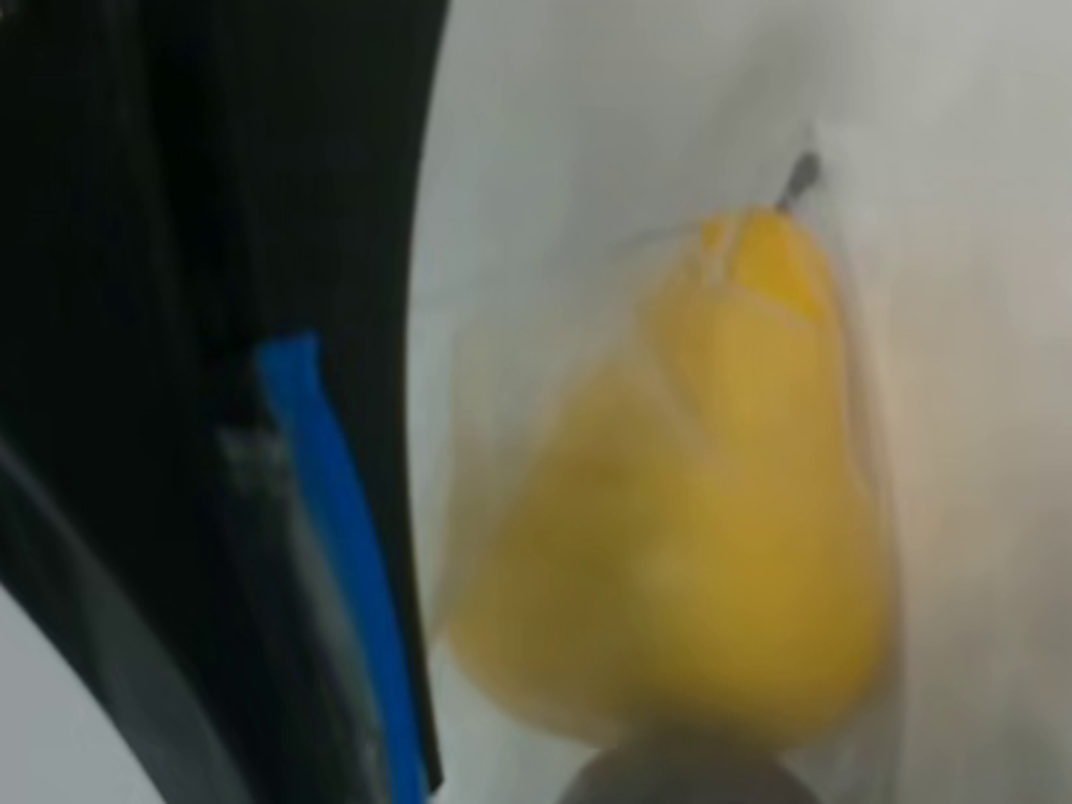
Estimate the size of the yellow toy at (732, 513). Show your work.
Real size ≈ 7.2 cm
Opposite edges: (609, 739), (839, 320)
Apparent size = √((839 - 609)² + (739 - 320)²) = 478 px
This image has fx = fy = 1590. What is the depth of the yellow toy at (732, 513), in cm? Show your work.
Distance from the camera = focal length · real size / apparent size = 1590 · 7.2 / 478 = 23.9 cm
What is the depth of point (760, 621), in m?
0.23
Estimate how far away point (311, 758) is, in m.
0.14
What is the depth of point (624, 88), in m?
0.32
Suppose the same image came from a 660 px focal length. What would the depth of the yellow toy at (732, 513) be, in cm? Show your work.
Distance from the camera = focal length · real size / apparent size = 660 · 7.2 / 478 = 9.9 cm
